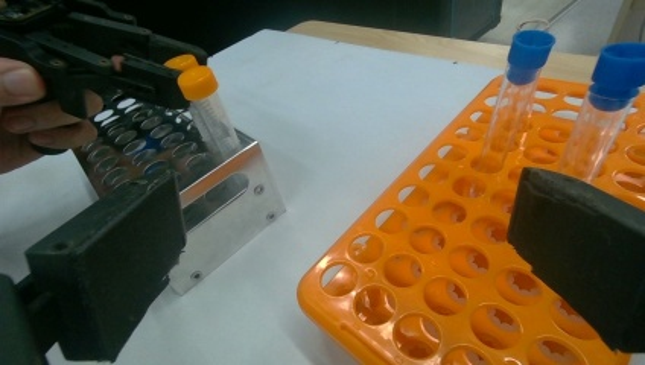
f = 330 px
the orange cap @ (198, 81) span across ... 0.8 in
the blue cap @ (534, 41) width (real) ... 0.6 in
